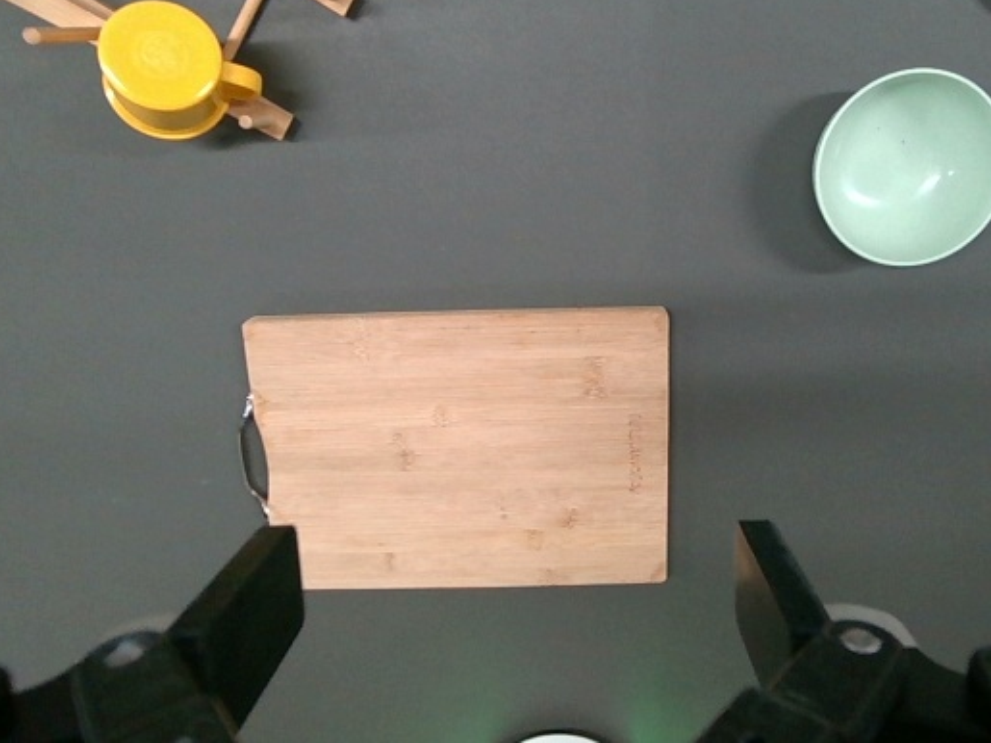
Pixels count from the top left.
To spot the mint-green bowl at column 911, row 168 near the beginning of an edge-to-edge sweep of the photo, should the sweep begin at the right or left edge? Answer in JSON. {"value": "right"}
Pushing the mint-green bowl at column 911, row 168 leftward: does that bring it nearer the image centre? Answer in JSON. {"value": "yes"}
